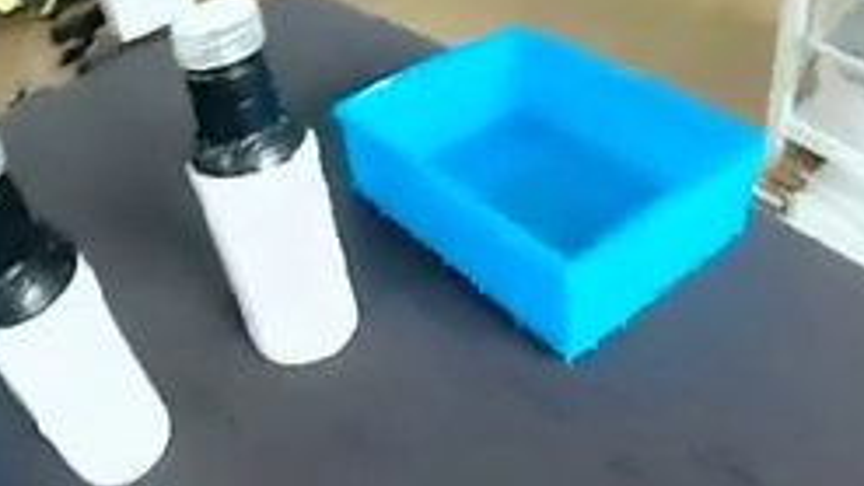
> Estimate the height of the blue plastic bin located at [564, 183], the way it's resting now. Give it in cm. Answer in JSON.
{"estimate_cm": 7.4}
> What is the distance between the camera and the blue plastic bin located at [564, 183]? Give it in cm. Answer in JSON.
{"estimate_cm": 50.5}
